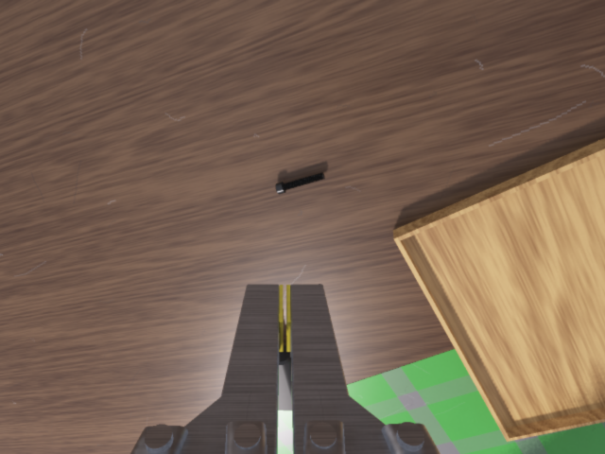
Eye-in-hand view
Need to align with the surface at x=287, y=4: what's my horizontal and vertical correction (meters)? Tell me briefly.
Translate 0.002 meters right and 0.078 meters up.

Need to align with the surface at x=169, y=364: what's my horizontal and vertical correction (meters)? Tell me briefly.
Translate 0.087 meters left and 0.156 meters down.

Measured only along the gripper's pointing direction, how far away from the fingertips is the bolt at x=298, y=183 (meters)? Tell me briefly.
0.105 meters or so.

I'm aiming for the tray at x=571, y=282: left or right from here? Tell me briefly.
right

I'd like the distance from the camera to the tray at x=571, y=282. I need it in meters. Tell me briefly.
The camera is 0.206 meters from the tray at x=571, y=282.

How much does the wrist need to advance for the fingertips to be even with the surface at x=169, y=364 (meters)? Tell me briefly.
Estimated 0.124 meters.

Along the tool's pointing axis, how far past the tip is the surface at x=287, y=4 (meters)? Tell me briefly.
Approximately 0.113 meters.

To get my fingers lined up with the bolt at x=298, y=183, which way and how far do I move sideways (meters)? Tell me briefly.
About 0.007 meters right.

